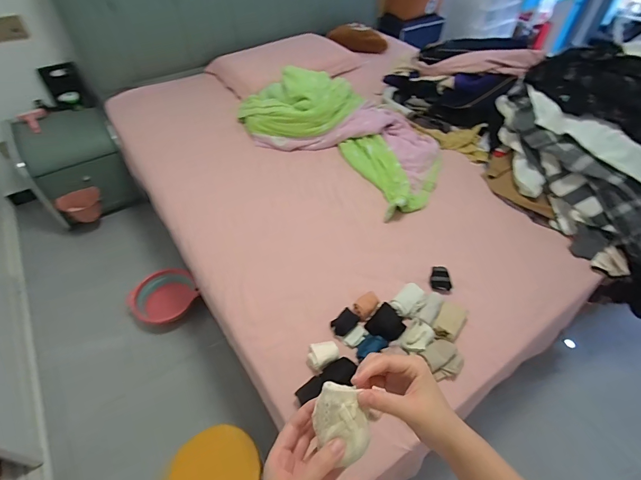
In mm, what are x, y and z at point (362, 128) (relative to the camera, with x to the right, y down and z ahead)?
(174, -470, 1464)

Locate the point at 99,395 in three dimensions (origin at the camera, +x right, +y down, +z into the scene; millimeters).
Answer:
(-859, 602, 1352)

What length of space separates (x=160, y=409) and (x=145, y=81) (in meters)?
1.589

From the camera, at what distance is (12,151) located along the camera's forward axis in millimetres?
1642

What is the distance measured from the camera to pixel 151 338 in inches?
59.32

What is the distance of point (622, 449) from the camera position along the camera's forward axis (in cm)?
130.3

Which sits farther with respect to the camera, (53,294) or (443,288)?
(53,294)

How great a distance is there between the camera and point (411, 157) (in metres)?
1.372

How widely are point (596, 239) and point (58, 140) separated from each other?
2266mm

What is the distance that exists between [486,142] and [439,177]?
0.304 meters

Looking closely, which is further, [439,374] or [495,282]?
[495,282]

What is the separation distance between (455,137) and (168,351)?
1.560 m

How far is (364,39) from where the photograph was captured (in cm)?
217.9

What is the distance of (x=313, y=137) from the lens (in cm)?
147.0

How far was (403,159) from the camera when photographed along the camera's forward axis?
135.8 centimetres

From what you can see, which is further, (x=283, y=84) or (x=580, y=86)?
(x=283, y=84)

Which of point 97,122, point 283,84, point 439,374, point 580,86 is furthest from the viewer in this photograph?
point 97,122

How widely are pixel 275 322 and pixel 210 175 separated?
0.627 meters

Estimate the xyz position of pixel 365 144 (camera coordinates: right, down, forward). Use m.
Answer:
(0.188, -0.401, 1.464)

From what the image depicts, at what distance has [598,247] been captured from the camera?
1.097 m

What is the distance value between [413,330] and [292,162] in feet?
2.688

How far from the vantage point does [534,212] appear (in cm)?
122.4

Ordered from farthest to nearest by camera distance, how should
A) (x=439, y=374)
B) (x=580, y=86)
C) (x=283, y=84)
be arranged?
(x=283, y=84)
(x=580, y=86)
(x=439, y=374)
